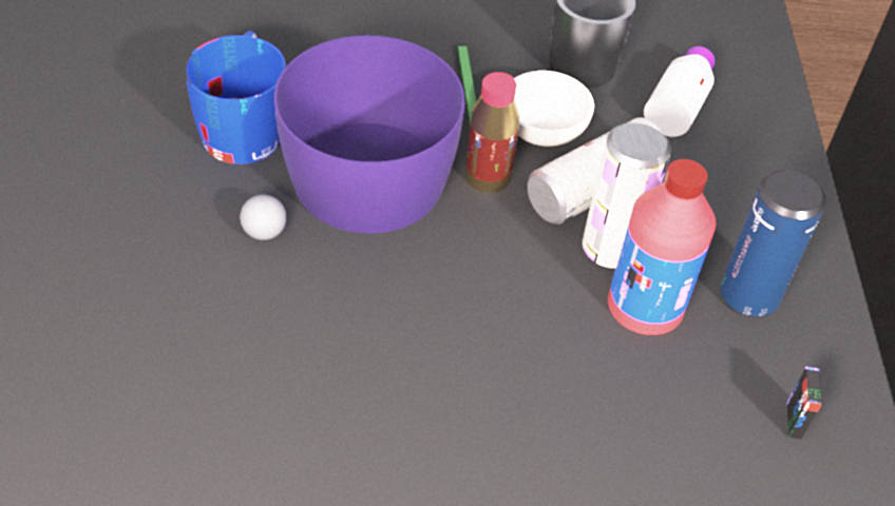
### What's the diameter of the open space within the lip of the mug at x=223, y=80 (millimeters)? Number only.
86

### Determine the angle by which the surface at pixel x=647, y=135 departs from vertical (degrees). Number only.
90

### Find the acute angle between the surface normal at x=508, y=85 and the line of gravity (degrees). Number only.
0

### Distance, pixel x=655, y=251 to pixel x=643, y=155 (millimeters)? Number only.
81

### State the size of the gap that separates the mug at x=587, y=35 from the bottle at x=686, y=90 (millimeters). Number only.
48

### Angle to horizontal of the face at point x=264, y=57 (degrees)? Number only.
89

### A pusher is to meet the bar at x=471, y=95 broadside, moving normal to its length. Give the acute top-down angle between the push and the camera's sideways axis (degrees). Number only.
10

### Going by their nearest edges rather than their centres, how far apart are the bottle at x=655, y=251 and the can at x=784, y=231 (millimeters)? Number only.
34

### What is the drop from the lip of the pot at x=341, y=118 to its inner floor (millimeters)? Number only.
97

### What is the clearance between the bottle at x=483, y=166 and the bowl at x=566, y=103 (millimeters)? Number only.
21

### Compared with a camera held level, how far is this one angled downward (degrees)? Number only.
49

